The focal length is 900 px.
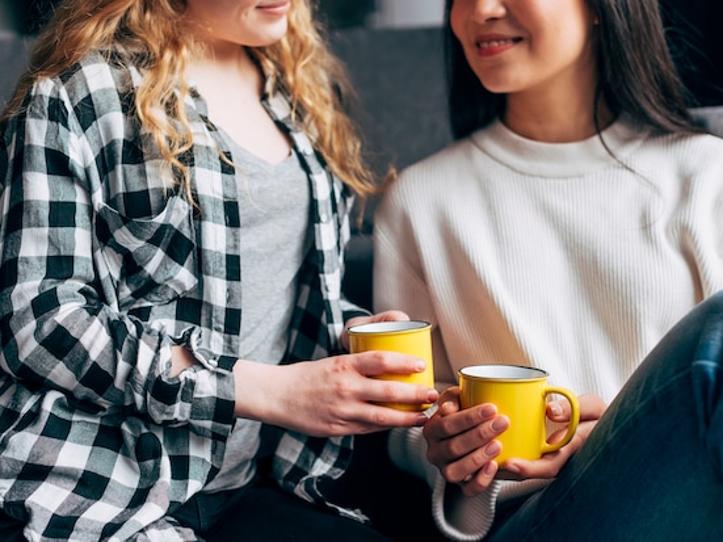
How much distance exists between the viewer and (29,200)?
1.01 m

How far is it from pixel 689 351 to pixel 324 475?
1.82 ft

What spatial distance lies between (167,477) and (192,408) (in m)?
0.10

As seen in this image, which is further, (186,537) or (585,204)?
(585,204)

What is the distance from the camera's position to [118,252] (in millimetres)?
1078

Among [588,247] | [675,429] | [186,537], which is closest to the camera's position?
[675,429]

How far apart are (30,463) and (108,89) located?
1.46ft

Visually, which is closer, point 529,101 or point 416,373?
point 416,373

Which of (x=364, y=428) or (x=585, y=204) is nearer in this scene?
(x=364, y=428)

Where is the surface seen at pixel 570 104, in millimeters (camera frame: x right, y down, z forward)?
(307, -246, 1324)

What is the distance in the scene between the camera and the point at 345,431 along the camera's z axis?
106cm

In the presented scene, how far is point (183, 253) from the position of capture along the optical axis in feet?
3.58

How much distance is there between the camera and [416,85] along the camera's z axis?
1.85 metres

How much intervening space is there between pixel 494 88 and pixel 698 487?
603 millimetres

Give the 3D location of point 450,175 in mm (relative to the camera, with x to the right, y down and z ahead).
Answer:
(135, -145, 1356)

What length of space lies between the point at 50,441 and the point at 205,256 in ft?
0.91

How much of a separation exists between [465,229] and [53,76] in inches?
23.4

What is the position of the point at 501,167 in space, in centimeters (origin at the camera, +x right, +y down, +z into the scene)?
(21, -15, 134)

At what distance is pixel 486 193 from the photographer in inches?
52.6

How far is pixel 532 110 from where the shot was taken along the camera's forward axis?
1.34 m

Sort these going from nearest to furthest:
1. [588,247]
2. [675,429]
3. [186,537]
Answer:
[675,429] < [186,537] < [588,247]

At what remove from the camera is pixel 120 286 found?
1091 mm

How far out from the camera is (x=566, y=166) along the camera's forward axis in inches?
51.4
